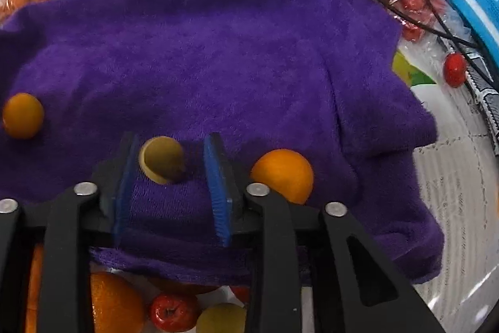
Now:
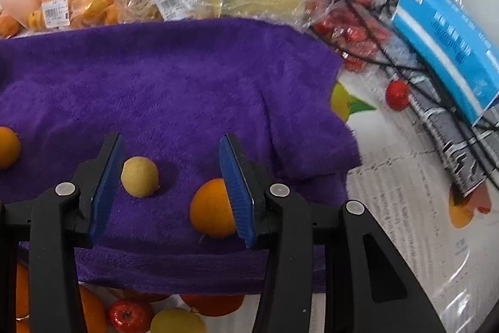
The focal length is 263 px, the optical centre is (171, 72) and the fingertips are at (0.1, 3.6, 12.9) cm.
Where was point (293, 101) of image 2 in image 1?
[360, 66]
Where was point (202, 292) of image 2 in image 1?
[244, 285]
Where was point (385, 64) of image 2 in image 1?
[443, 35]
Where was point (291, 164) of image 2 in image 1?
[360, 138]
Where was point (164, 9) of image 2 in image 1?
out of view
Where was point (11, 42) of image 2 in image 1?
[43, 5]
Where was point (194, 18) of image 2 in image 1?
out of view
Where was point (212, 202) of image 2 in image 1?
[269, 176]
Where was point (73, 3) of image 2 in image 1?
out of view
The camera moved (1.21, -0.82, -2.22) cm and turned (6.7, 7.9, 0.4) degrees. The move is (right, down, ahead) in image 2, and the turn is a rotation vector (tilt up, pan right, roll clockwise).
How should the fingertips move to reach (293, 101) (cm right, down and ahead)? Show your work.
Match in image 1: (360, 66)
Lens distortion: too large to triangulate
Depth ≈ 16.2 cm
Right of the camera ≈ 8.2 cm
Down from the camera ≈ 1.9 cm
From the fingertips = (right, down, depth) - fingertips = (8.2, 1.9, 16.2) - (0.1, 3.6, 12.9) = (8.1, -1.7, 3.3) cm
Is that point where the fingertips would close? no
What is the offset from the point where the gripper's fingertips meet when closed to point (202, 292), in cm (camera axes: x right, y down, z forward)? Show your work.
Match in image 1: (244, 285)
Lens distortion: too large to triangulate
Depth ≈ 10.1 cm
Right of the camera ≈ 1.6 cm
Down from the camera ≈ 11.4 cm
From the fingertips = (right, down, depth) - fingertips = (1.6, 11.4, 10.1) - (0.1, 3.6, 12.9) = (1.5, 7.8, -2.8) cm
Is that point where the fingertips would close? no
